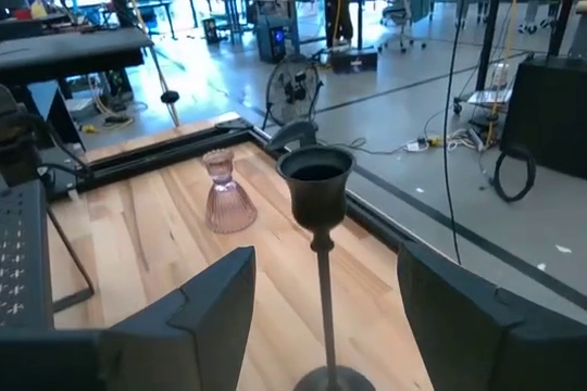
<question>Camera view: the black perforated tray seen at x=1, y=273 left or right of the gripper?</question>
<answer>Left, I think.</answer>
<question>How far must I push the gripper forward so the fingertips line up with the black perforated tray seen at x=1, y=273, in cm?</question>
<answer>About 8 cm along the axis.</answer>
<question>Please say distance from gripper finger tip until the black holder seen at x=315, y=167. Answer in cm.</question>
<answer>It measures 5 cm.</answer>
